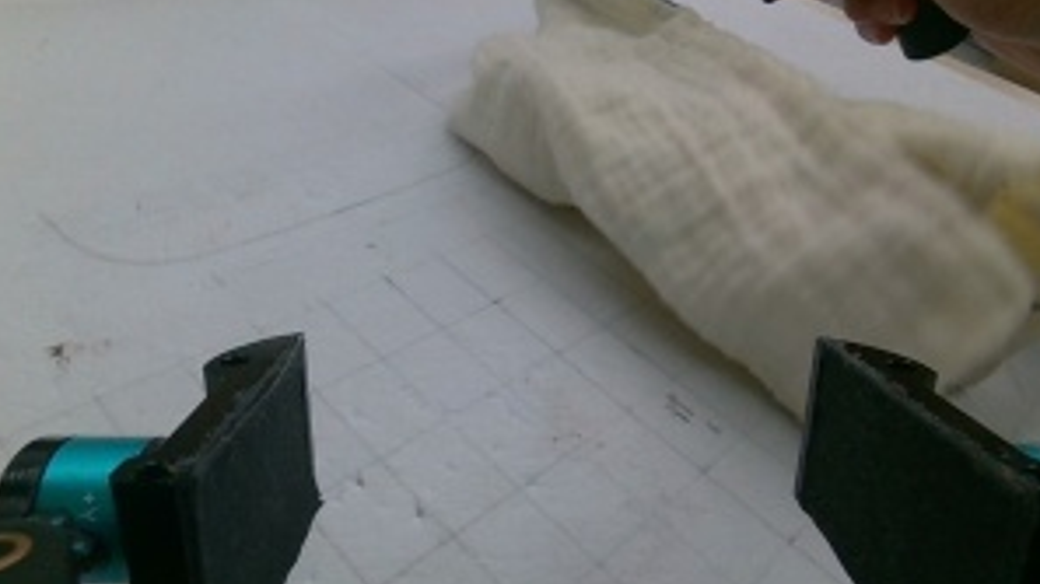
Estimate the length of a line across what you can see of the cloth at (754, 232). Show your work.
Real size ≈ 8.0 cm
Endpoints: (708, 342), (818, 85)
Size in pixels = sqrt((818 - 708)^2 + (342 - 85)^2) = 280 px
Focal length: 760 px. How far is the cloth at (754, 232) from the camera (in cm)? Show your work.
Depth = focal length * real size / size in pixels = 760 * 8.0 / 280 = 21.7 cm
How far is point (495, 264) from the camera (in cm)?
22.3
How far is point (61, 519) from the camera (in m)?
0.073
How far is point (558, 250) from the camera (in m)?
0.234
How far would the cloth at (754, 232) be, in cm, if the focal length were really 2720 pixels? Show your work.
Depth = focal length * real size / size in pixels = 2720 * 8.0 / 280 = 77.7 cm
